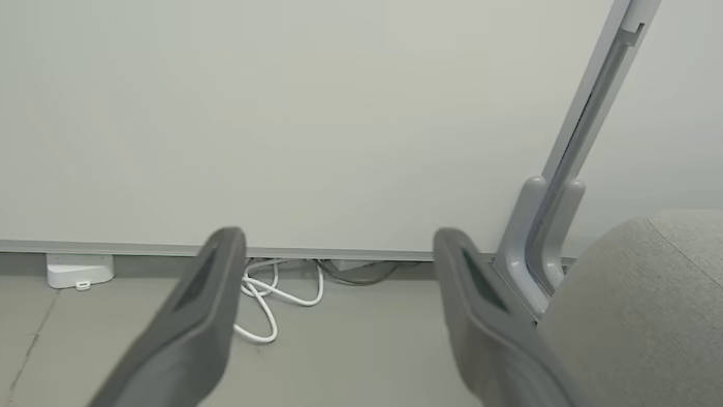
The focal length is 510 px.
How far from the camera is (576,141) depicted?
0.816m

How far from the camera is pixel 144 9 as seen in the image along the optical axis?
0.582 metres

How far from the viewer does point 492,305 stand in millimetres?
84

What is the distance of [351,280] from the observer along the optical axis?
89.3 centimetres

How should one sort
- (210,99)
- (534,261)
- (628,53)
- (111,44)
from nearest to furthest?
(111,44) < (210,99) < (628,53) < (534,261)

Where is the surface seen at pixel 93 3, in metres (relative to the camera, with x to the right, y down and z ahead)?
(-0.305, -0.229, 0.567)

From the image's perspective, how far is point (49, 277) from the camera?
0.737 metres

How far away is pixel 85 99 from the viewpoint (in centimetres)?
62.1

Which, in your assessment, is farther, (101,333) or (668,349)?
(101,333)

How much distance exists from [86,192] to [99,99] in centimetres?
14.0

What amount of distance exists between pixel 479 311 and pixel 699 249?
20.55 inches

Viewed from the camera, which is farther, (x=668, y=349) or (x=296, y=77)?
(x=296, y=77)

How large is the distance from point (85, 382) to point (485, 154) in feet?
2.112

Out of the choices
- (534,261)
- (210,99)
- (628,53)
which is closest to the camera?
(210,99)

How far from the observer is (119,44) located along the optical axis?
23.47 inches

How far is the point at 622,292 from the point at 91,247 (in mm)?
701

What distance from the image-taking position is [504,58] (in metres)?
0.714

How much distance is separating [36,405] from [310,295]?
40.4cm

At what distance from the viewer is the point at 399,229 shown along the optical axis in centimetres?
83.7

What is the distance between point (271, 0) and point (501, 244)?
0.565 meters

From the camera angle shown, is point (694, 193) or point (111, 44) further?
point (694, 193)

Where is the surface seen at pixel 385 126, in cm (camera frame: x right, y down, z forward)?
(3.6, -11.1, 73.0)

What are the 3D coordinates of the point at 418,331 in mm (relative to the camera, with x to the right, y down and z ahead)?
(94, 207, 818)
